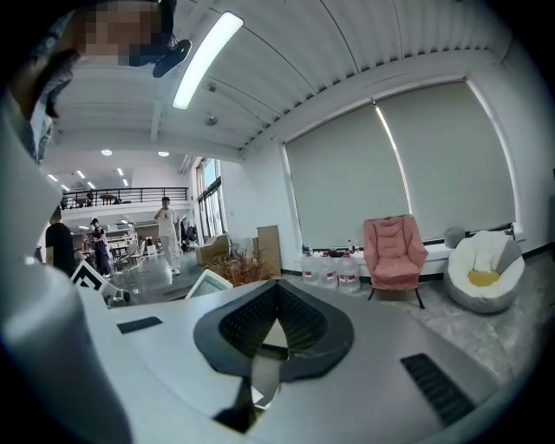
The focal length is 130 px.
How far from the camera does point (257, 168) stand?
2724 millimetres

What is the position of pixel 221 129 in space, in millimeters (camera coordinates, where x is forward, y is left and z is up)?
(2052, 1052, 1644)

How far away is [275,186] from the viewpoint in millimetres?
2436

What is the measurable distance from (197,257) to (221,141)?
2.845m

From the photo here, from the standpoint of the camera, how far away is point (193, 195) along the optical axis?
552.7 centimetres

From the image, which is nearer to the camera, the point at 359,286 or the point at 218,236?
the point at 359,286

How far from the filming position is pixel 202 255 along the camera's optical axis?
2.744 meters

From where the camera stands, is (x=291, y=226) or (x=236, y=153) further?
(x=236, y=153)

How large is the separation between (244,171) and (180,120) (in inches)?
68.72

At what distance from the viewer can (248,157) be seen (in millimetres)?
2898

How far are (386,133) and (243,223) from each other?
3288 millimetres

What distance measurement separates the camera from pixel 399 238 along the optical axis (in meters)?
1.185

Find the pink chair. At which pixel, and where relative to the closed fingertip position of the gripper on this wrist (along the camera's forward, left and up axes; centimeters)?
(395,247), offset (107.1, -133.1, -28.2)

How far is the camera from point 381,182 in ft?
4.760

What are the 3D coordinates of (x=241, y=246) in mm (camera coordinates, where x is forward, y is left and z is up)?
(3081, 893, -697)

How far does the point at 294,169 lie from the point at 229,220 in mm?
2377

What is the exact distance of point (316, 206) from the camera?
211.3cm

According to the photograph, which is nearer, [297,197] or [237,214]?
[297,197]
